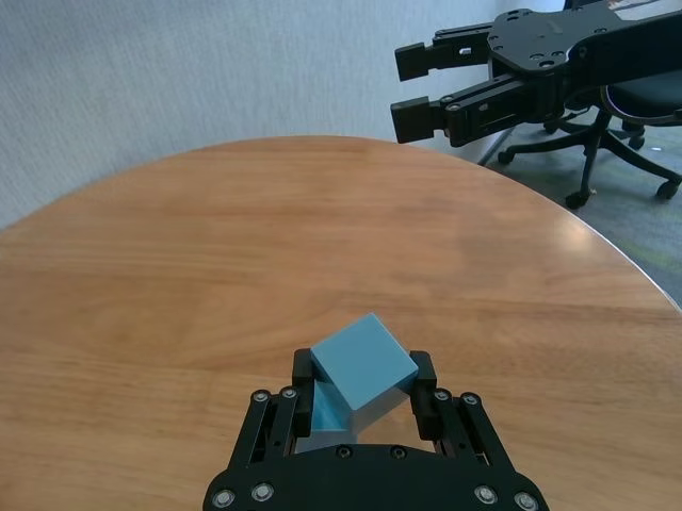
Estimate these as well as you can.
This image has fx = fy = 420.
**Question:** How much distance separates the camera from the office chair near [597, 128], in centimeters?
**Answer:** roughly 155.0 cm

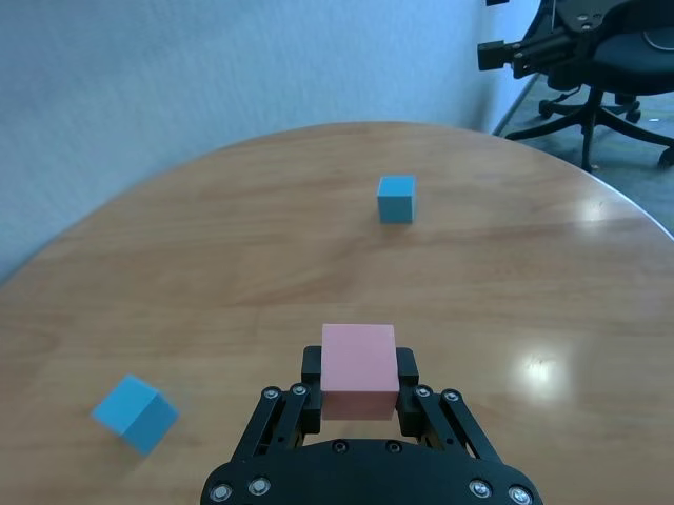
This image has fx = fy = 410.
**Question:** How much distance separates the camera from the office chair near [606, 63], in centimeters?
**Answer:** roughly 127.9 cm

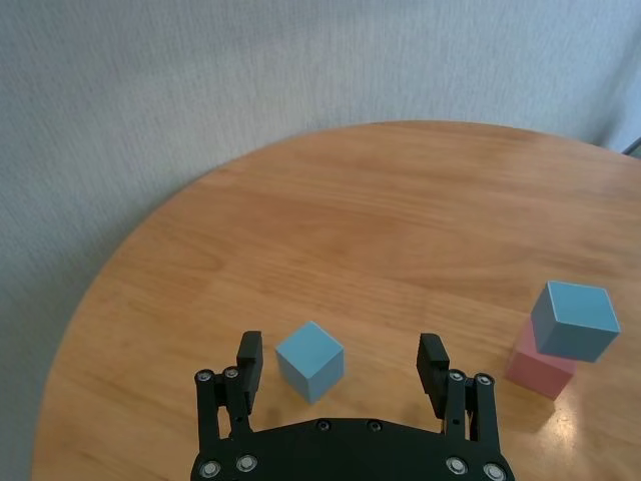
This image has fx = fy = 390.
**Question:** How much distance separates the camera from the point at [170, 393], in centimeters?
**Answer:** roughly 24.8 cm

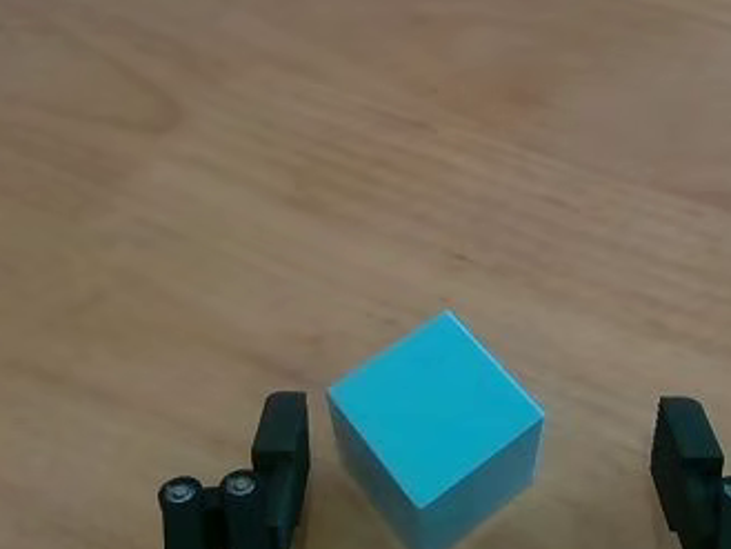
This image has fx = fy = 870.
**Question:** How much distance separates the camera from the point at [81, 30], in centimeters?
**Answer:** roughly 28.4 cm

